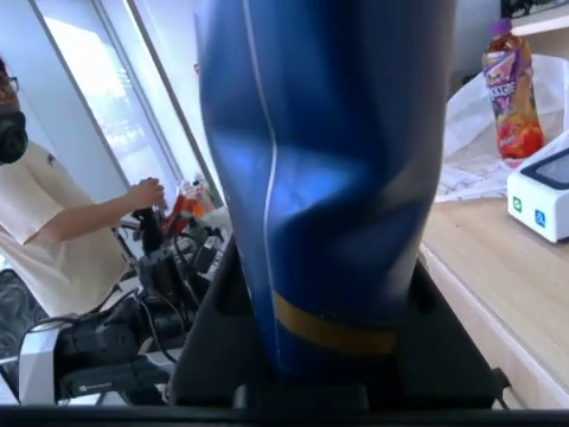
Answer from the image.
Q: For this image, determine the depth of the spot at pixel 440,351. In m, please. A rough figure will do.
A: The spot at pixel 440,351 lies at roughly 0.07m from the camera.
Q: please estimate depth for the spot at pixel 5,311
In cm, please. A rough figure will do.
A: Along the camera's viewing axis, the spot at pixel 5,311 is 189cm out.
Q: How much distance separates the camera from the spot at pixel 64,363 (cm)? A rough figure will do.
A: In this image, the depth of the spot at pixel 64,363 is roughly 62cm.
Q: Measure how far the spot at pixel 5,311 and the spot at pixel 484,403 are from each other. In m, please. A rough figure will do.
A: The segment joining the spot at pixel 5,311 and the spot at pixel 484,403 has a length of 2.34m.
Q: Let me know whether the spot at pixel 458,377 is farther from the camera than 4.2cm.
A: yes
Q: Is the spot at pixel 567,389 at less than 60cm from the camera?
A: yes
